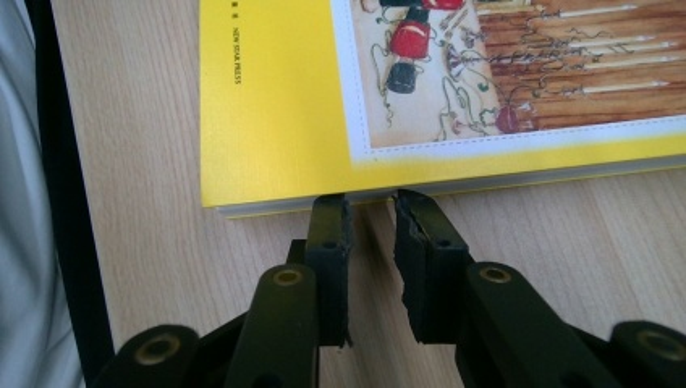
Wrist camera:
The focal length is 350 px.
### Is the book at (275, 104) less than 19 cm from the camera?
Yes

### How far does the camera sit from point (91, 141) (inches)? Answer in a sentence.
Point (91, 141) lies at roughly 4.7 in from the camera.

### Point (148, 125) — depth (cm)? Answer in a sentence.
The range from the camera to point (148, 125) is 12.0 cm.

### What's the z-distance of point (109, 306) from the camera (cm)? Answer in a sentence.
Along the camera's viewing axis, point (109, 306) is 10.9 cm out.

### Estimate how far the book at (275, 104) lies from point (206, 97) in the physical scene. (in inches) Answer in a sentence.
The 3D distance between point (206, 97) and the book at (275, 104) comes to 0.8 in.

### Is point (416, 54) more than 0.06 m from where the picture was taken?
Yes

